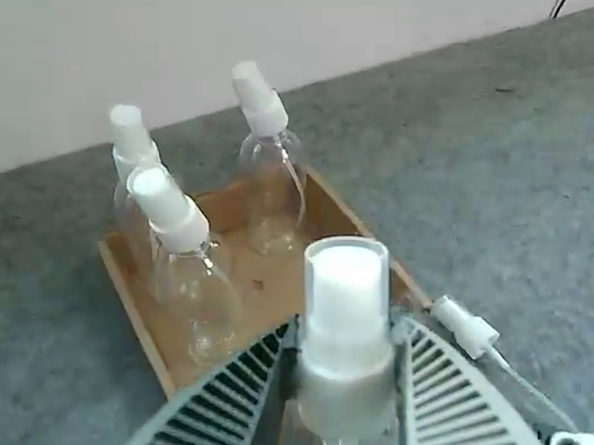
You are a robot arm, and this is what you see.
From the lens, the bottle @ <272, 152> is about 30.5 cm away.
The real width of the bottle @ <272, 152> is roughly 4.0 cm.
